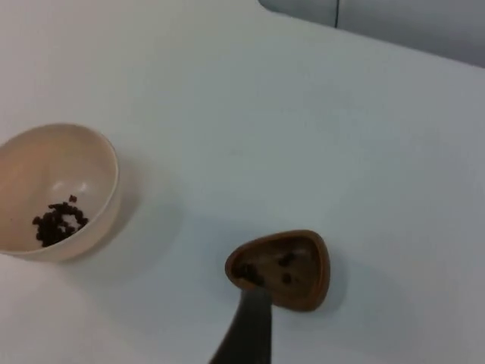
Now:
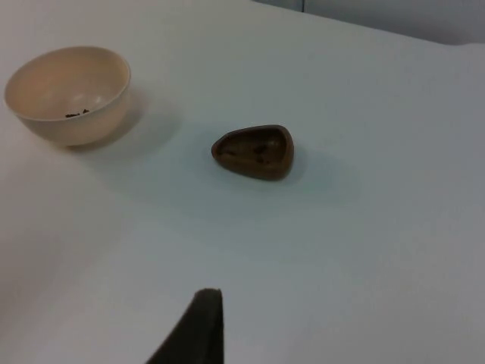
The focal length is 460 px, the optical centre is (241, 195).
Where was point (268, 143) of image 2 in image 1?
[296, 252]
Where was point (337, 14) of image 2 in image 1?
[378, 29]
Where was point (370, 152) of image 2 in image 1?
[429, 263]
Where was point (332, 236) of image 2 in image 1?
out of view
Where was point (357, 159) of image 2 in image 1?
[412, 275]
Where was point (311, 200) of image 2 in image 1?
[354, 345]
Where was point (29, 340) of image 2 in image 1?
out of view
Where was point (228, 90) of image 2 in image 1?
[243, 160]
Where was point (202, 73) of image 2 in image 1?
[211, 132]
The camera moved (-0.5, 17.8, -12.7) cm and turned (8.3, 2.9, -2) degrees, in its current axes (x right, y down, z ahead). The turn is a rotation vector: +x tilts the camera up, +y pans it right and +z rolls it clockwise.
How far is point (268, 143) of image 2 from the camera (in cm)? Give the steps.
In image 1: (296, 252)
Lens distortion: small
Corrected for the turn = (296, 252) rotated by (-8.3, -2.9, 2) degrees = (270, 322)
Parallax in y = 322 - 143 = 179 px
Pixels from centre = 322 - 195 = 127 px
Depth = (focal length * move down - pixels from centre * move ahead) / parallax = (460 * 17.8 - 127 * (-12.7)) / 179 = (8188 - (-1612.9)) / 179 = 9800.9 / 179 = 54.8 cm
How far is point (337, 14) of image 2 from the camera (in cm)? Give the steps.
In image 1: (378, 29)
Lens distortion: small
Corrected for the turn = (378, 29) rotated by (-8.3, -2.9, 2) degrees = (352, 107)
Parallax in y = 107 - 14 = 93 px
Pixels from centre = 107 - 195 = -88 px
Depth = (focal length * move down - pixels from centre * move ahead) / parallax = (460 * 17.8 - (-88) * (-12.7)) / 93 = (8188 - 1117.6) / 93 = 7070.4 / 93 = 76.0 cm
